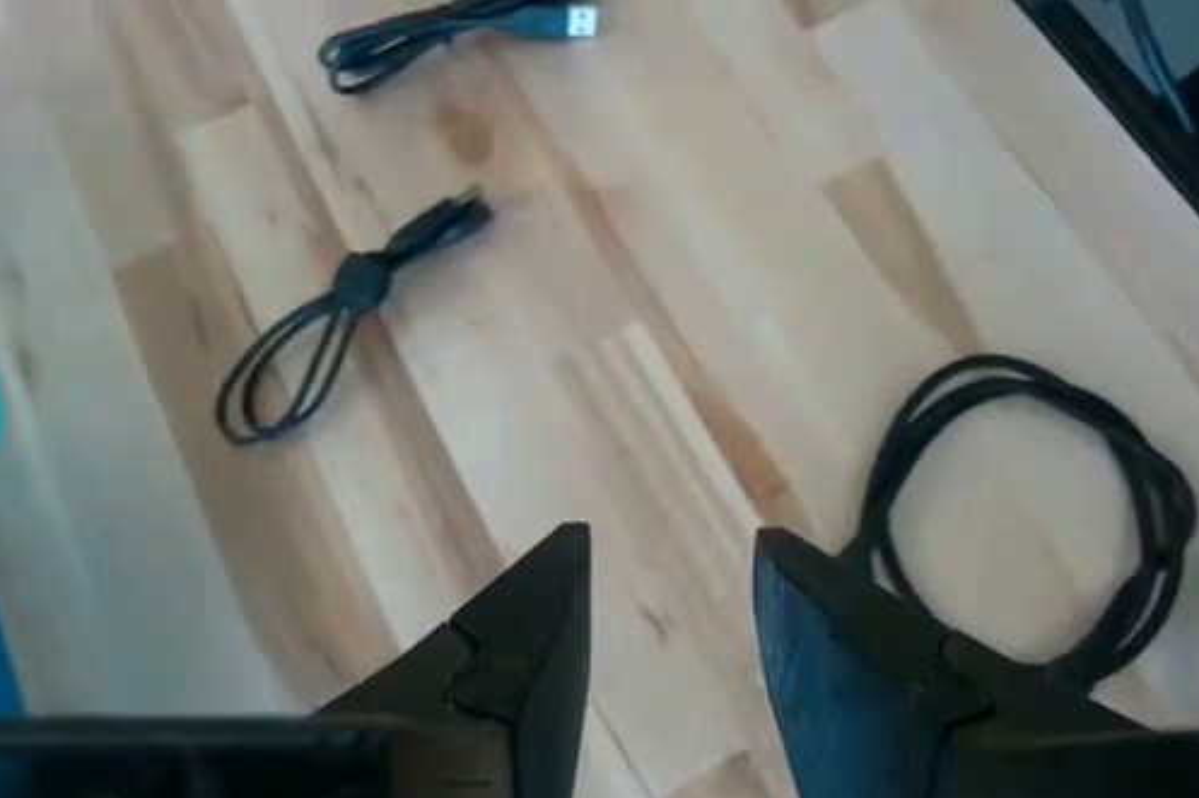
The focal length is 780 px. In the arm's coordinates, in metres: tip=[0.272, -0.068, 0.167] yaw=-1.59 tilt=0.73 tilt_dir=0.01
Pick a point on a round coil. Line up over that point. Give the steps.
Round coil: pixel (1033, 514)
Spot straight below the gripper: (661, 680)
Offset right in the image ≈ 0.139 m
Offset up in the image ≈ 0.057 m
Image right, in the arm's axes = (cos(yaw), sin(yaw)) = (cos(-1.59), sin(-1.59)) = (-0.019, -1.000)
Image up, in the arm's axes = (-sin(yaw), cos(yaw)) = (1.000, -0.019)
Move = offset right × image right + offset up × image up = 0.139 × (-0.019, -1.000) + 0.057 × (1.000, -0.019) = (0.054, -0.140) m
Goal = tip + move = (0.272, -0.068) + (0.054, -0.140) = (0.326, -0.208) m
Length of the move = √(0.054² + (-0.140)²) = 0.150 m
Already lined up (within 0.02 m)? 0.150 ≥ 0.02, so no
